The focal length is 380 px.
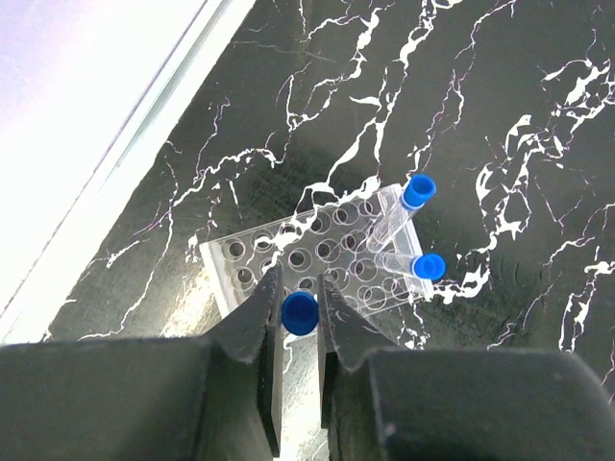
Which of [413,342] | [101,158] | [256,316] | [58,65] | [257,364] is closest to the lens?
[257,364]

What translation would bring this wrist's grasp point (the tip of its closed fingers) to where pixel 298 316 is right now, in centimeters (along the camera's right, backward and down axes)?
(-0.2, 2.4, 0.8)

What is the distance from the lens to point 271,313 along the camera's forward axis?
0.331ft

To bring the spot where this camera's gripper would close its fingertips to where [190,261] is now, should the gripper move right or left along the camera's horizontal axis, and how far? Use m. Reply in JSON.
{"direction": "left", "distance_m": 0.080}

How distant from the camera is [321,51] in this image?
0.901 feet

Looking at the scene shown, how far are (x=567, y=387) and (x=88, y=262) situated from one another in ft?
0.924

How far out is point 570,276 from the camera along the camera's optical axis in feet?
0.939

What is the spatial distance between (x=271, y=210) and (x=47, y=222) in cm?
14.5

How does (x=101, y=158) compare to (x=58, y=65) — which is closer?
(x=58, y=65)

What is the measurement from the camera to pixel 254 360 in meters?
0.064

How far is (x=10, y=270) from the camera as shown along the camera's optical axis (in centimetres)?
23.0

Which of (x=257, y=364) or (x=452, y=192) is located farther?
(x=452, y=192)

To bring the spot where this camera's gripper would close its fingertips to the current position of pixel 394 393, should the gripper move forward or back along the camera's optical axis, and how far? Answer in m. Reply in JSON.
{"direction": "back", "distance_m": 0.101}

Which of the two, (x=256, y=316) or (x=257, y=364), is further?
(x=256, y=316)

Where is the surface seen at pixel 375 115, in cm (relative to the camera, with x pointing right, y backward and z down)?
(4.9, -27.7, -8.8)

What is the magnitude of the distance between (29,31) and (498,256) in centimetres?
32.0

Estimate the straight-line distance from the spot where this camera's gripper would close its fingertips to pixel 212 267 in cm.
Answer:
12.1

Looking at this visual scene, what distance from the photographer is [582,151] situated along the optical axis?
29.1 centimetres

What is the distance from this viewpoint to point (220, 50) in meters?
0.268

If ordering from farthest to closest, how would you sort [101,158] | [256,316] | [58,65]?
[101,158], [58,65], [256,316]

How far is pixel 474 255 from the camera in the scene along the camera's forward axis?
28.0 cm

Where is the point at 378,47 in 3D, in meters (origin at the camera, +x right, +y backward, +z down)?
(0.052, -0.279, -0.140)

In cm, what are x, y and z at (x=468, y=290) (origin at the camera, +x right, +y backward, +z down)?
(11.9, -27.8, 4.2)

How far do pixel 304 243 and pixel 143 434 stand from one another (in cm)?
23.8

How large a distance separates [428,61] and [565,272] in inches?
7.59

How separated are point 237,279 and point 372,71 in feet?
0.594

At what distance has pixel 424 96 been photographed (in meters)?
0.281
